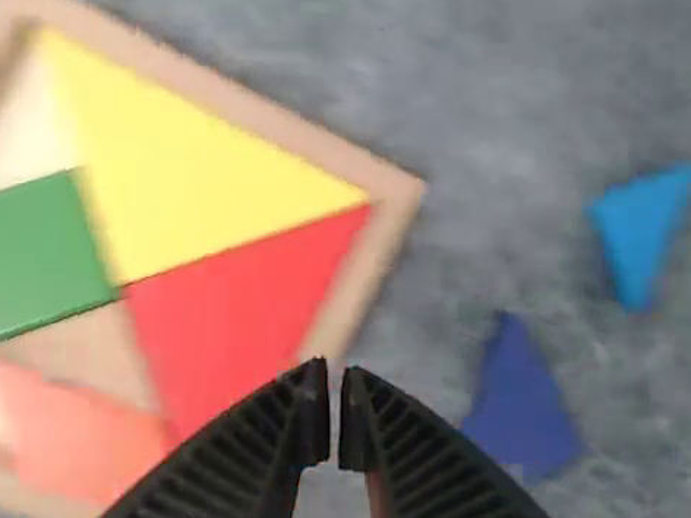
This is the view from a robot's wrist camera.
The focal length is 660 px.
Query: What depth does the camera see pixel column 619, row 370 at?
Result: 20 cm
Query: What's the camera depth reading for pixel column 167, row 312?
Result: 18 cm
Query: Give an estimate of the distance between pixel column 595, row 236 and pixel column 398, row 268.
Result: 6 cm
Query: I'd like the distance from the camera to pixel column 595, row 236.
Result: 20 cm
Query: Give me the depth of pixel column 535, row 75.
Result: 19 cm
Query: Please tell me the depth of pixel column 398, row 268 as seen from the camera.
Result: 19 cm
